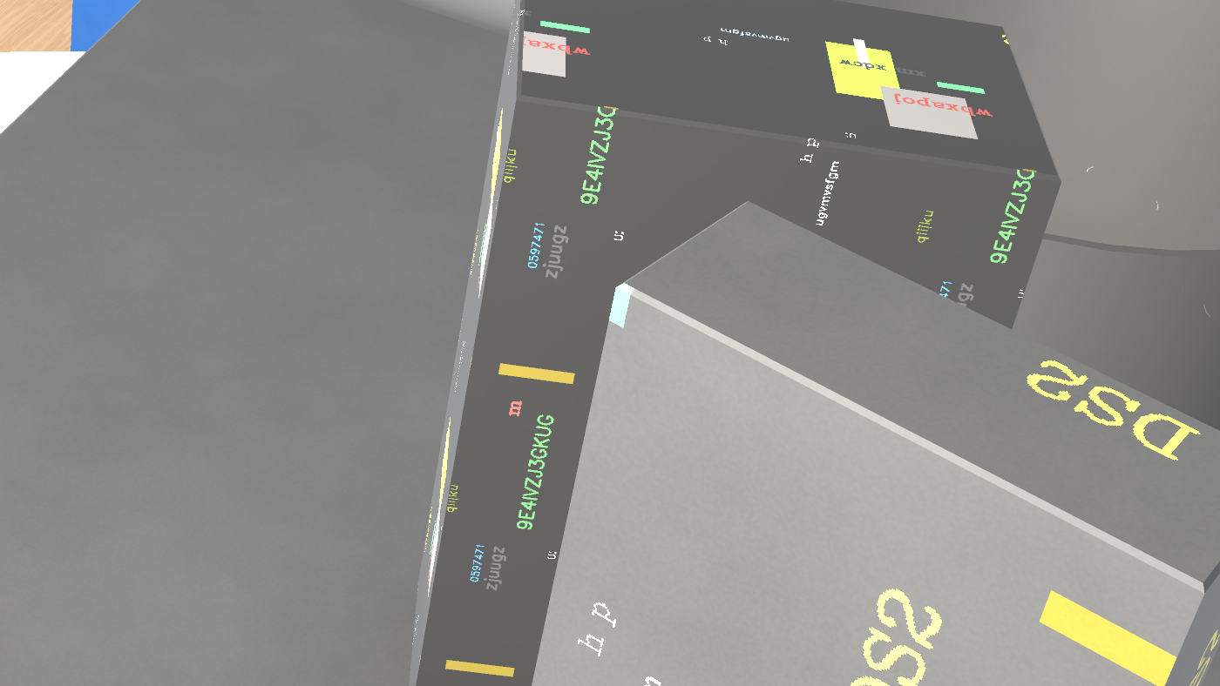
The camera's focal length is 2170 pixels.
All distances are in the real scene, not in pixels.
Straight-line distance, pixel (173, 474) to pixel (850, 64): 0.227 meters.
The Euclidean distance from pixel (95, 77) to pixel (759, 618) measures 0.463 meters.
The distance between the camera and pixel (918, 536) comes out to 0.304 meters.
Pixel (173, 474) has a depth from the camera of 0.563 meters.
